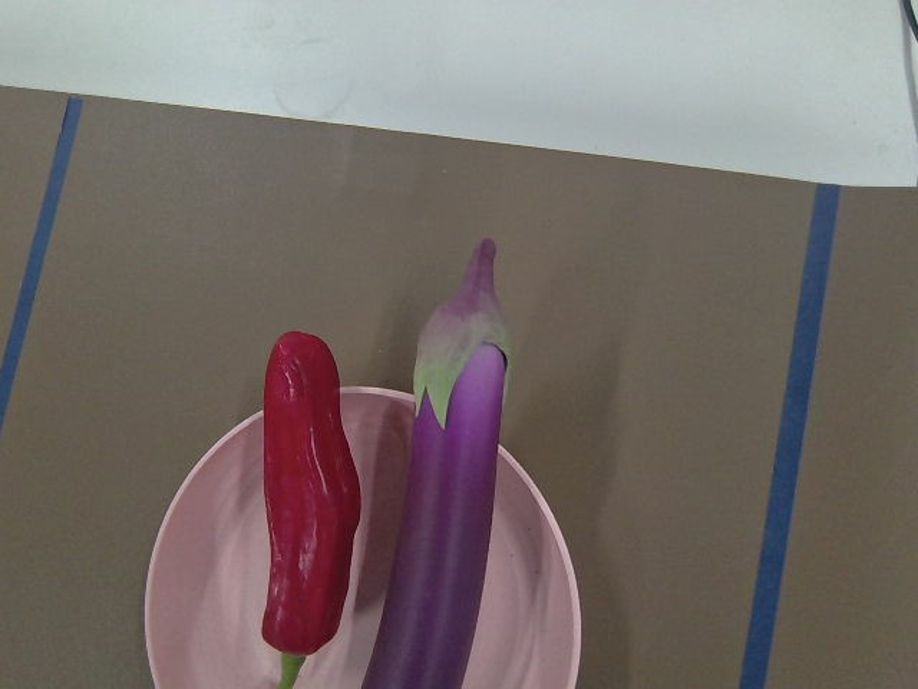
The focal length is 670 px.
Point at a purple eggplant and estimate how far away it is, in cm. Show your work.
Pixel: (422, 649)
Edge pixels: (411, 461), (496, 475)
Apparent size = sqrt((496 - 411)**2 + (475 - 461)**2) = 86 px
Real size ~ 3.5 cm
Depth = focal length * real size / apparent size = 670 * 3.5 / 86 = 27.3 cm
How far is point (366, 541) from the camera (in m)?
0.321
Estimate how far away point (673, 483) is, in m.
0.301
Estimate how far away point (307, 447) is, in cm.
28.0
